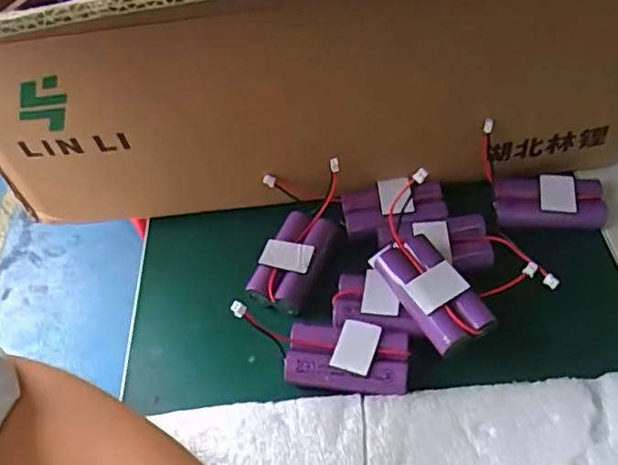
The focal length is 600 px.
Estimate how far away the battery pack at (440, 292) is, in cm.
33.5
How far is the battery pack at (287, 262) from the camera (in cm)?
37.8
